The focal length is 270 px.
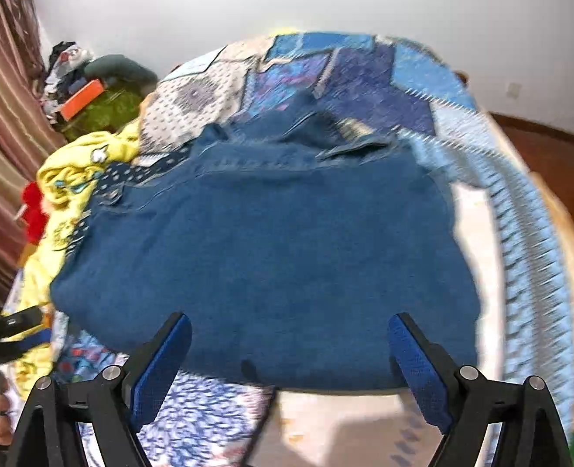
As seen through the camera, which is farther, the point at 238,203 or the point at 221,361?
the point at 238,203

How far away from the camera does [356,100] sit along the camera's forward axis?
400 mm

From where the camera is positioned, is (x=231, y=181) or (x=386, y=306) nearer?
(x=386, y=306)

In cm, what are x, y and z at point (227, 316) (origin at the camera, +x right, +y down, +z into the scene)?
(-4.5, 6.2, 19.1)

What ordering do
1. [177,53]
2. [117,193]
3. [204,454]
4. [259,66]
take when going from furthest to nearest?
[177,53] → [259,66] → [117,193] → [204,454]

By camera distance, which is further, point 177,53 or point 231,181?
point 177,53

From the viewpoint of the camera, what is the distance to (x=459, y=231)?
8.39 inches

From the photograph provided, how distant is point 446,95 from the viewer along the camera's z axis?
1.399ft

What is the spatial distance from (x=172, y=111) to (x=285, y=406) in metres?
0.57

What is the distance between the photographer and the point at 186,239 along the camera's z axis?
0.24 m

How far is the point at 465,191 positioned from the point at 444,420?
26.6 cm

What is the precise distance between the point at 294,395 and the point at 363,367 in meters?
0.05

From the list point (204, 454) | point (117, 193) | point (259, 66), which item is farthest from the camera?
point (259, 66)

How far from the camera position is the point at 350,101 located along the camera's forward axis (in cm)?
39.7

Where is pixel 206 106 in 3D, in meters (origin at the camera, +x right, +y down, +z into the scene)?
(-0.168, -0.269, 0.509)

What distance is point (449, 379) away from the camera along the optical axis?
0.06m

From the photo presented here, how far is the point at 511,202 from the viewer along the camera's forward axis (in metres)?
0.22

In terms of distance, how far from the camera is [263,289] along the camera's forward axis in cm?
19.7

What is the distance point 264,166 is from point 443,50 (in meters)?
1.38

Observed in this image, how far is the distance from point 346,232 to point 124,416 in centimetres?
19.0

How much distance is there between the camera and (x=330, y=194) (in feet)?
0.75

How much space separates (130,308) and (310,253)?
17.8 cm

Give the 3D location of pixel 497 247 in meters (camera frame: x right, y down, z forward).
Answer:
(0.191, 0.010, 0.190)
